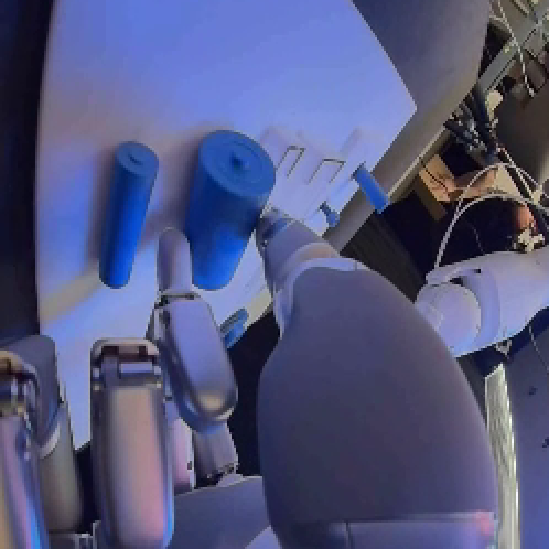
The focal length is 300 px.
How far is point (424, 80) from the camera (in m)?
0.250
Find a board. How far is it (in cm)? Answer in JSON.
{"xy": [186, 27], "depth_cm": 7.2}
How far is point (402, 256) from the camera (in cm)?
237.2
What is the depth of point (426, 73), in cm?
24.1
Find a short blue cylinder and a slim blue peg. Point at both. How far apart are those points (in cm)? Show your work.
Short blue cylinder: at (223, 208), depth ≈ 10.7 cm
Slim blue peg: at (126, 212), depth ≈ 9.2 cm
Difference in the image plane ≈ 3.2 cm
Depth difference = 10.7 - 9.2 = 1.5 cm
Total distance = sqrt(difference in the image plane^2 + depth difference^2) = sqrt(3.2^2 + 1.5^2) = 3.5 cm
